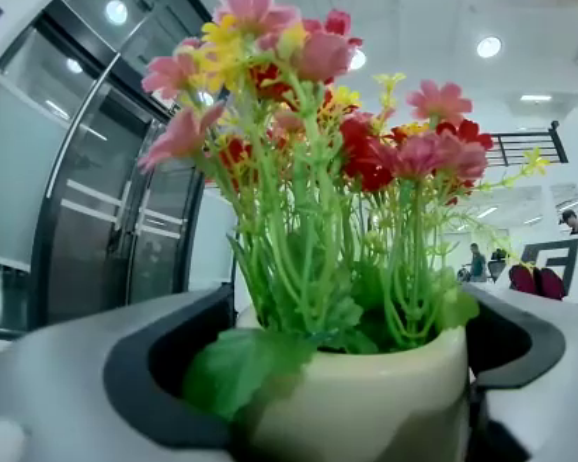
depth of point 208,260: 3.08 m
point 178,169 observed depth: 2.55 m
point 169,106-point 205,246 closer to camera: Point 169,106
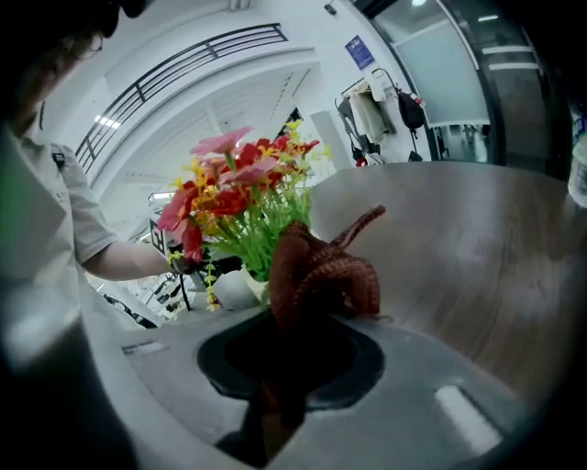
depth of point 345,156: 2.54 m
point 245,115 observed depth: 2.69 m
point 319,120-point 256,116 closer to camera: Point 319,120
